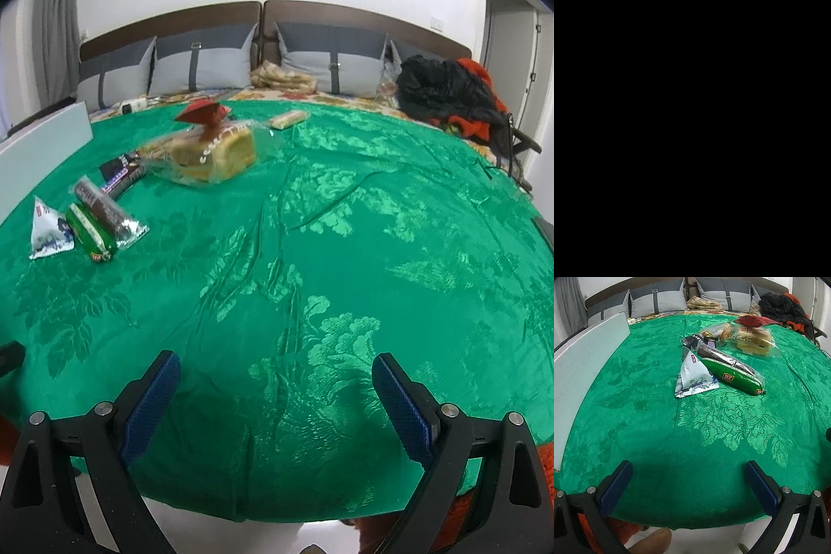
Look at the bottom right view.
Does pixel x=615, y=518 appear deeper in the image than the green sausage at x=735, y=377?

no

Does the brown bar at x=720, y=357 appear deeper in the image than pixel x=791, y=441?

yes

Does the white pouch at x=693, y=377 appear deeper in the image than pixel x=766, y=462?

yes

Is pixel x=676, y=455 less than 3 inches from the camera?

no

What's the z-distance of the cloth at x=665, y=426 from the camera (inches)?

5.6 inches

In this image, which is closer: pixel x=732, y=472 or pixel x=650, y=429?

pixel x=732, y=472

Find out if pixel x=577, y=445 is farther than 4 inches from the camera

yes

